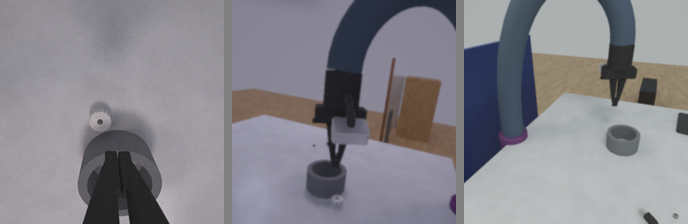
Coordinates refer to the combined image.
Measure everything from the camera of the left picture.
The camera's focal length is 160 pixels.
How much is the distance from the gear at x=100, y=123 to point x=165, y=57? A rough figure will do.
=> about 4 inches
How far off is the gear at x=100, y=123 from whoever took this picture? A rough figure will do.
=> about 8 inches
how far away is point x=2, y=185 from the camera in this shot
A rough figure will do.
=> about 9 inches
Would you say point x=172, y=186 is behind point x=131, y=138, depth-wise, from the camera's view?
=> yes
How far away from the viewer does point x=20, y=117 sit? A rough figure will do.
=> about 8 inches
